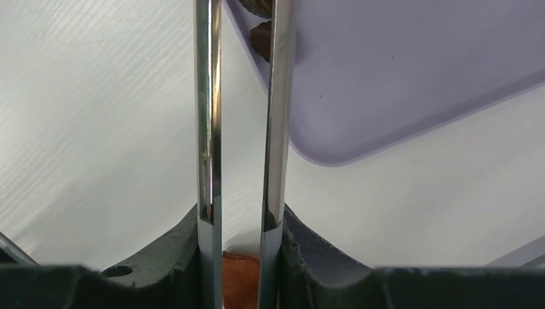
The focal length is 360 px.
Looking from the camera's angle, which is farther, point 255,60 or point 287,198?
point 287,198

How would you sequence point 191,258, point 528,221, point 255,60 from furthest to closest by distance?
point 528,221
point 255,60
point 191,258

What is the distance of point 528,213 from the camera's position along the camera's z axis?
29.0 centimetres

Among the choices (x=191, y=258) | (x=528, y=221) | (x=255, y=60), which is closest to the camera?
(x=191, y=258)

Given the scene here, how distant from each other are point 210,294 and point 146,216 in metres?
0.217

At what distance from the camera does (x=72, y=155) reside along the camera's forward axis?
271mm

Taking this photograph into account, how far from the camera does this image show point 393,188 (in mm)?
282

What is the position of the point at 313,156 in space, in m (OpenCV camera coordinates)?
(0.029, 0.002, 0.265)

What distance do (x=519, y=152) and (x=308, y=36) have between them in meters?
0.175

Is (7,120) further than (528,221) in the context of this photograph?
No

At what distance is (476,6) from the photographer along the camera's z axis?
23.5 centimetres

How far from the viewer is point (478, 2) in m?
0.234

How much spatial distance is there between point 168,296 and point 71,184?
0.269m

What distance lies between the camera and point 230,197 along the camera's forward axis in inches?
11.19

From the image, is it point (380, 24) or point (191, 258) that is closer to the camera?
point (191, 258)

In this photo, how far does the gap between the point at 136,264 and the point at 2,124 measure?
0.264m

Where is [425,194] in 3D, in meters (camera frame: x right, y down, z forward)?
(0.116, 0.031, 0.284)

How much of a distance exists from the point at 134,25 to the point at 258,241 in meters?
0.190

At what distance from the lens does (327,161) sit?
0.872ft

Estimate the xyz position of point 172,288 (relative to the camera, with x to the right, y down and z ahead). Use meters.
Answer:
(-0.017, 0.023, 0.060)

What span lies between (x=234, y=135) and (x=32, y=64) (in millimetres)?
155

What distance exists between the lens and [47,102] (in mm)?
256

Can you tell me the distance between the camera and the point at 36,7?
232 millimetres
